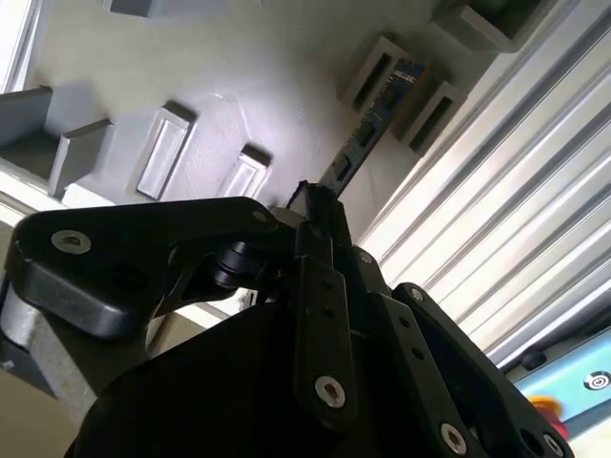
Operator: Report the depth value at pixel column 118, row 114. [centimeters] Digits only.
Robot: 20.6
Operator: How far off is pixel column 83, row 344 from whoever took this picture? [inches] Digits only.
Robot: 2.5
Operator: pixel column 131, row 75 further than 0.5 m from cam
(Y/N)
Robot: N.
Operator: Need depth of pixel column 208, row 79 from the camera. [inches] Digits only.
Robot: 7.8
